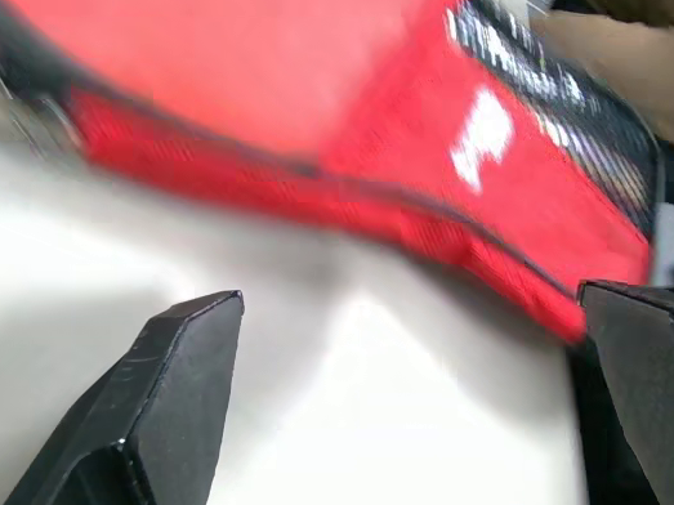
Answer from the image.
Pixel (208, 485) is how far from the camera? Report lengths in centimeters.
Approx. 8.3 centimeters.
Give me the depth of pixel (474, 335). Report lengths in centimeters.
Approx. 18.1 centimeters.
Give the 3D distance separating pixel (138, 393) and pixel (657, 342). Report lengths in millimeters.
Approx. 77 millimeters.
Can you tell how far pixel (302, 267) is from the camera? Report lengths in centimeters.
Approx. 15.2 centimeters.
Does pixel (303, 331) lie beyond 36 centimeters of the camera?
Nope.
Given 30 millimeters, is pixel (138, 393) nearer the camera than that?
Nope.
